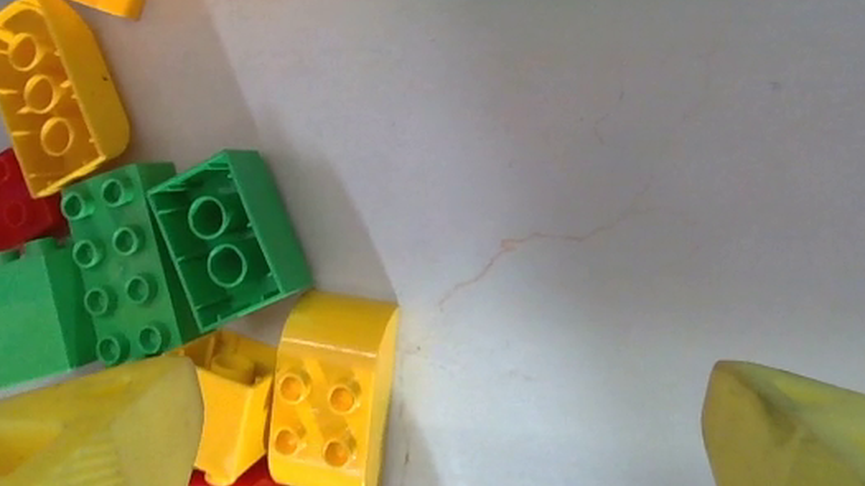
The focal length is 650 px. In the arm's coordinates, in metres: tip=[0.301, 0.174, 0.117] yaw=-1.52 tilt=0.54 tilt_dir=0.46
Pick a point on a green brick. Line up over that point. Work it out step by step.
Green brick: at (223, 218)
Going straight down, the gripper lands at: (534, 280)
Offset right in the image: about -0.096 m
Offset up in the image: about 0.018 m
Image right, in the arm's axes = (cos(yaw), sin(yaw)) = (cos(-1.52), sin(-1.52)) = (0.051, -0.999)
Image up, in the arm's axes = (-sin(yaw), cos(yaw)) = (0.999, 0.051)
Move = offset right * image right + offset up * image up = -0.096 * (0.051, -0.999) + 0.018 * (0.999, 0.051) = (0.013, 0.097) m
Target = tip + move = (0.301, 0.174) + (0.013, 0.097) = (0.314, 0.271) m
Length of the move = sqrt(0.013^2 + 0.097^2) = 0.098 m
Lined up to begin with (within 0.02 m)? 0.098 >= 0.02, so no
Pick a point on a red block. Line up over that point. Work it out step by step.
Red block: at (10, 218)
Going straight down, the gripper lands at: (534, 280)
Offset right in the image: about -0.172 m
Offset up in the image: about 0.017 m
Image right, in the arm's axes = (cos(yaw), sin(yaw)) = (cos(-1.52), sin(-1.52)) = (0.051, -0.999)
Image up, in the arm's axes = (-sin(yaw), cos(yaw)) = (0.999, 0.051)
Move = offset right * image right + offset up * image up = -0.172 * (0.051, -0.999) + 0.017 * (0.999, 0.051) = (0.008, 0.173) m
Target = tip + move = (0.301, 0.174) + (0.008, 0.173) = (0.309, 0.347) m
Length of the move = sqrt(0.008^2 + 0.173^2) = 0.173 m
Lined up to begin with (within 0.02 m)? 0.173 >= 0.02, so no
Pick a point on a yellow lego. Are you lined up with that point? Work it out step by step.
Yellow lego: at (340, 340)
Going straight down, the gripper lands at: (534, 280)
Offset right in the image: about -0.056 m
Offset up in the image: about -0.018 m
Image right, in the arm's axes = (cos(yaw), sin(yaw)) = (cos(-1.52), sin(-1.52)) = (0.051, -0.999)
Image up, in the arm's axes = (-sin(yaw), cos(yaw)) = (0.999, 0.051)
Move = offset right * image right + offset up * image up = -0.056 * (0.051, -0.999) + (-0.018) * (0.999, 0.051) = (-0.021, 0.055) m
Target = tip + move = (0.301, 0.174) + (-0.021, 0.055) = (0.280, 0.229) m
Length of the move = sqrt((-0.021)^2 + 0.055^2) = 0.059 m
Lined up (within 0.02 m)? 0.059 >= 0.02, so no
